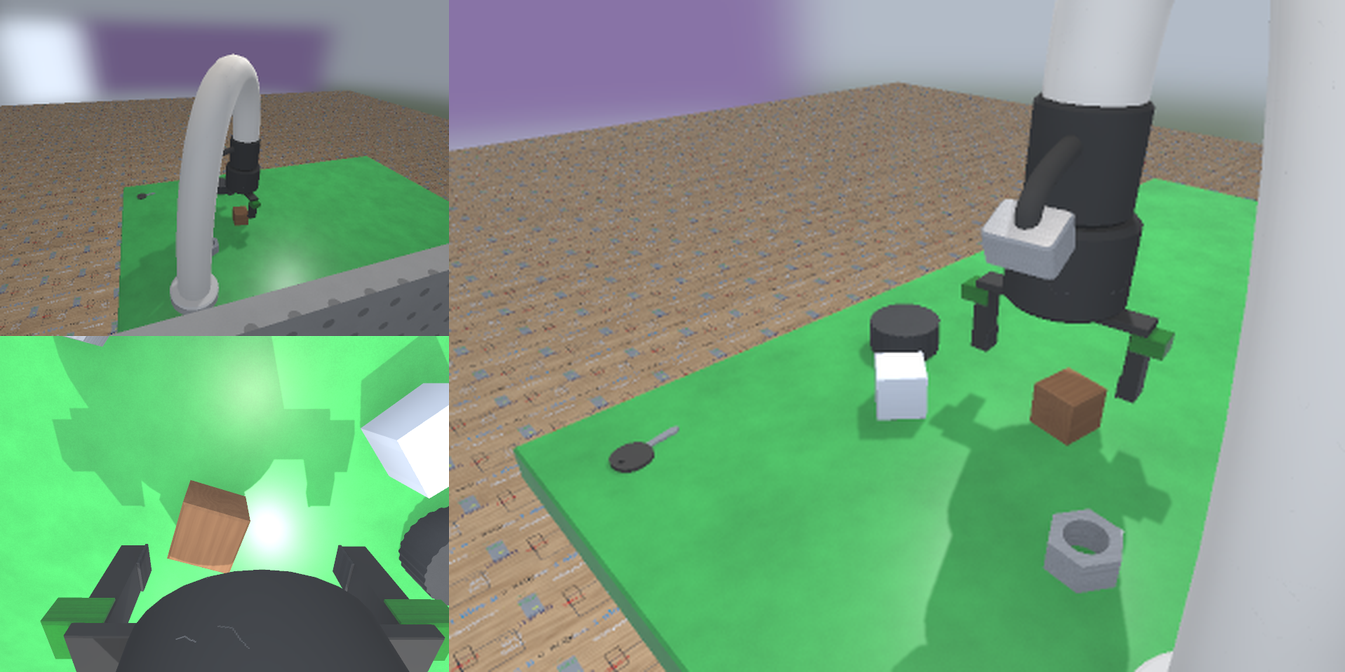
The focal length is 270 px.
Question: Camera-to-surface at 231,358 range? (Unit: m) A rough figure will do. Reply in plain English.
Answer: Close to 0.14 m.

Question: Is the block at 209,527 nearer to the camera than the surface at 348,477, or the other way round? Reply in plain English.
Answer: I'd say the block at 209,527.

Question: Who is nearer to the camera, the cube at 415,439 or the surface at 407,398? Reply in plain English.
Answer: That's the cube at 415,439.

